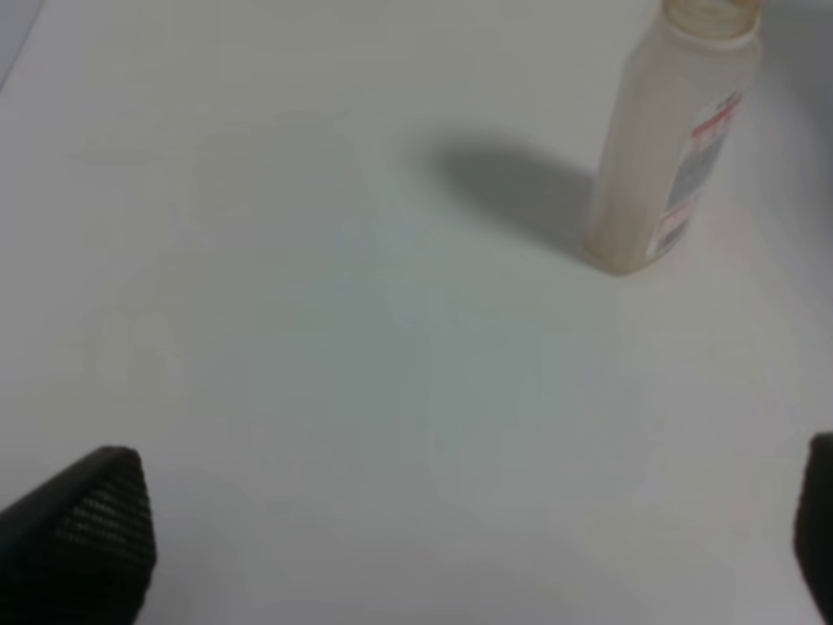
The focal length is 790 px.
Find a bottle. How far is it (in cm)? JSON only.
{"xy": [693, 65], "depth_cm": 31.7}
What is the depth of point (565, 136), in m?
0.49
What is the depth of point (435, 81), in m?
0.52
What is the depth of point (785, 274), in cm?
41.5
